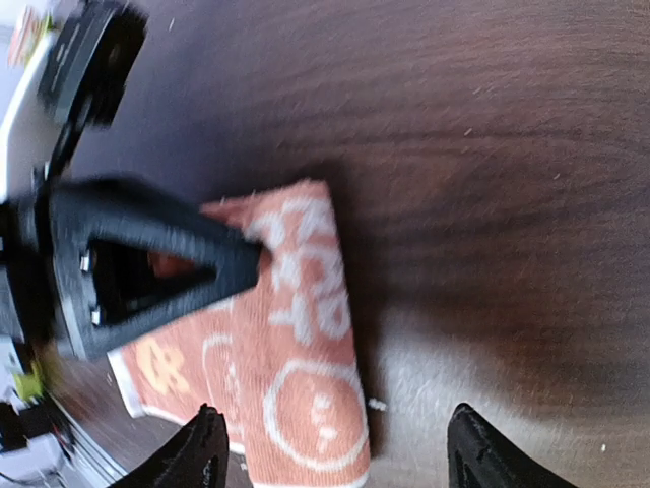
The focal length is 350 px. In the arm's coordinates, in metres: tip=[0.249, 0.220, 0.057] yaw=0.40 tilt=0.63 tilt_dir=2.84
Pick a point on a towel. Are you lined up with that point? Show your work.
Towel: pixel (267, 355)
Where the gripper would land, going straight down: (392, 371)
Offset right in the picture ≈ -0.042 m
Offset up in the picture ≈ 0.009 m
Picture right, in the arm's axes = (cos(yaw), sin(yaw)) = (cos(0.40), sin(0.40)) = (0.921, 0.389)
Picture up, in the arm's axes = (-sin(yaw), cos(yaw)) = (-0.389, 0.921)
Move = offset right * picture right + offset up * picture up = -0.042 * (0.921, 0.389) + 0.009 * (-0.389, 0.921) = (-0.042, -0.008) m
Goal = tip + move = (0.249, 0.220) + (-0.042, -0.008) = (0.207, 0.212) m
Distance to move = sqrt((-0.042)^2 + (-0.008)^2) = 0.043 m
Lined up (within 0.02 m)? 0.043 >= 0.02, so no
